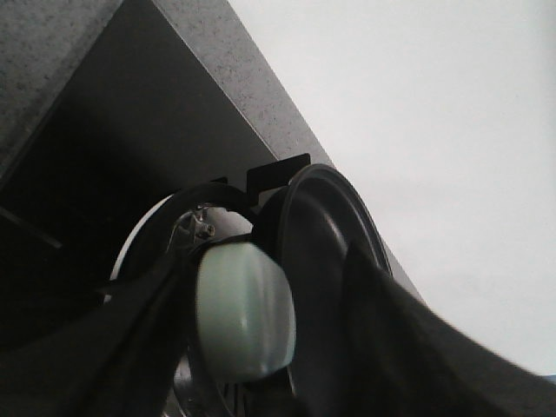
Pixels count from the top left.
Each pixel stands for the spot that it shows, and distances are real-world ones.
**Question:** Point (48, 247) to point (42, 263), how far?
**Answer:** about 0.007 m

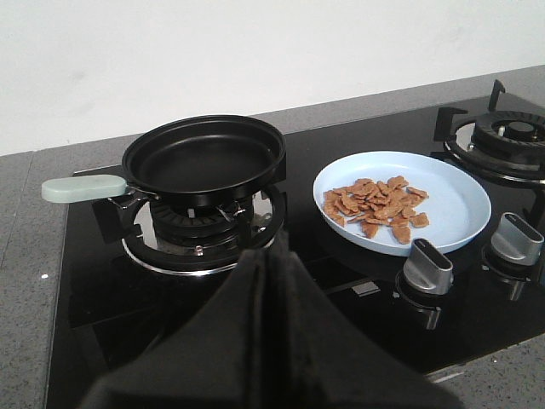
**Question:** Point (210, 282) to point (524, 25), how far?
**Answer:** about 0.801 m

